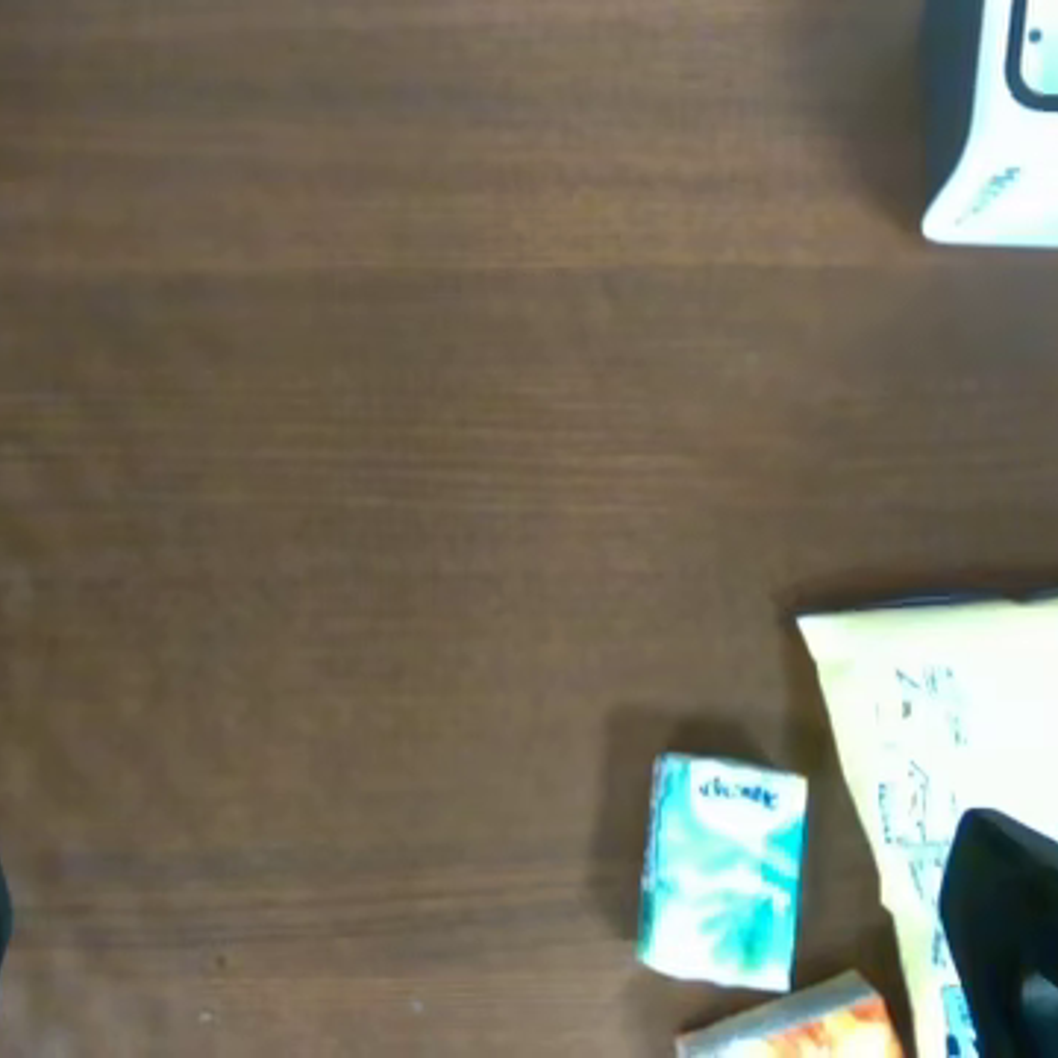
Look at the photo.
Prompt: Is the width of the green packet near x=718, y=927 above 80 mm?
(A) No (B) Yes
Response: A

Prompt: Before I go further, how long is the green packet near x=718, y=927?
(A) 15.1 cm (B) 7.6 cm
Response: B

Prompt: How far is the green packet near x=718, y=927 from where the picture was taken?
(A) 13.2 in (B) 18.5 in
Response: A

